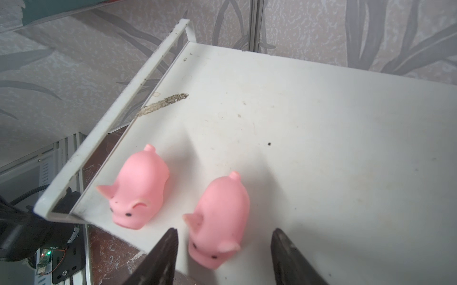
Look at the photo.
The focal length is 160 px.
- With 2cm more along my pointing direction, would I still be short of the small rounded pink plastic pig at (134, 195)?
[1] Yes
[2] No
- [2]
- Which direction, left or right, aligns the end effector with the small rounded pink plastic pig at (134, 195)?
[1] right
[2] left
- [2]
